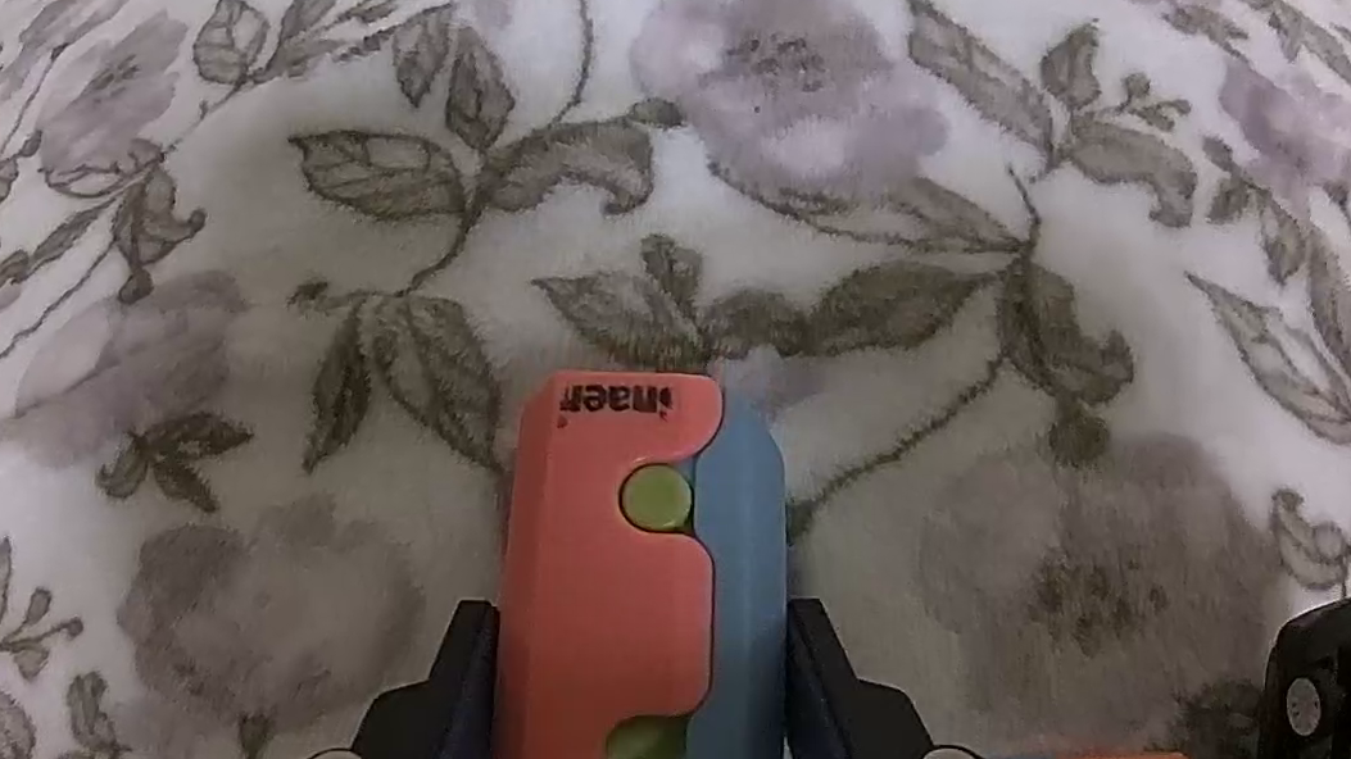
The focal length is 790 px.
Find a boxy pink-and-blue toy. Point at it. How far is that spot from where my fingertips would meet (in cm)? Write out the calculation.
Where the fingertips would meet: pixel (630, 626), depth ≈ 13.1 cm
Boxy pink-and-blue toy: pixel (637, 605), depth ≈ 10.9 cm
Forward = object depth - fingertip depth = 10.9 - 13.1 = -2.2 cm
Right of the fingertips ≈ 0.1 cm
Down from the fingertips ≈ -0.9 cm
Distance = √(forward² + right² + down²) = √((-2.2)² + 0.1² + (-0.9)²) = 2.4 cm
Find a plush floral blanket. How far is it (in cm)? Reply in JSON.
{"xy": [765, 80], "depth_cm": 16.4}
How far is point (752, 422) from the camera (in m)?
0.120
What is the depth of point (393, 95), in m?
0.174
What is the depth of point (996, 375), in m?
0.137
